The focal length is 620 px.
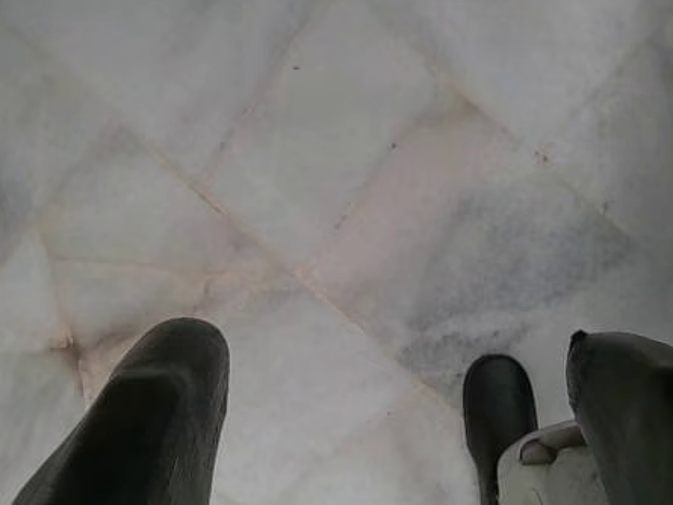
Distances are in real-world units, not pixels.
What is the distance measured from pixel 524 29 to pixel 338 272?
31.5 centimetres

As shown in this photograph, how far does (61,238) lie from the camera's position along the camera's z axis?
670 mm

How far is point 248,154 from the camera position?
655mm

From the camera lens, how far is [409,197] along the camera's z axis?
641mm

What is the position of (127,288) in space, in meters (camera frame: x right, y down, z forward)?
(-0.224, 0.039, 0.662)

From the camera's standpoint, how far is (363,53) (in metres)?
0.649

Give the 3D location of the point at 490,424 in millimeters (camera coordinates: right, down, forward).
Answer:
(150, 167, 584)

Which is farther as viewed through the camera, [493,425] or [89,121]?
[89,121]

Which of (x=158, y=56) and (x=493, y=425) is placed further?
(x=158, y=56)

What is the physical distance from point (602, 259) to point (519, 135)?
0.501ft

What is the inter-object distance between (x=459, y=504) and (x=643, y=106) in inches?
17.76

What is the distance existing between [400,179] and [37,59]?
0.413 metres

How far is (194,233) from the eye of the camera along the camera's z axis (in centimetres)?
65.7

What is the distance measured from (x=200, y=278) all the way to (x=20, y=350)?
0.218 metres

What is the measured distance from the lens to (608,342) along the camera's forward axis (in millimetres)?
91

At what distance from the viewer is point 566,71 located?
24.98 inches

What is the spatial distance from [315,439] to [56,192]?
0.385 meters

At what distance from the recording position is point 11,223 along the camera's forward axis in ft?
2.214

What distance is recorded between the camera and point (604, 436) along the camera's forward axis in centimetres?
8.7

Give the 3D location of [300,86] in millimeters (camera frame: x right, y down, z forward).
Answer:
(-38, -172, 653)
